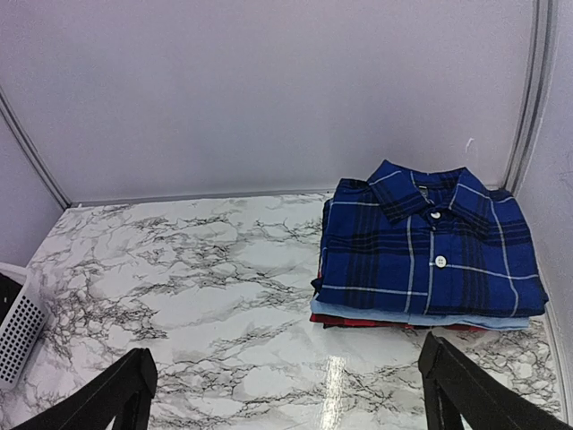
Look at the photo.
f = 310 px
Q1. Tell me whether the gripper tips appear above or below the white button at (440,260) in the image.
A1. Below.

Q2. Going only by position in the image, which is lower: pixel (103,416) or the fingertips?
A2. Pixel (103,416).

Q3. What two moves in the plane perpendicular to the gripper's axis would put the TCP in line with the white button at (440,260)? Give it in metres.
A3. 0.171 m right / 0.086 m down.

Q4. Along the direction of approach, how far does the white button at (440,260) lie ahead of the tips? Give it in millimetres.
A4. Roughly 179 mm.

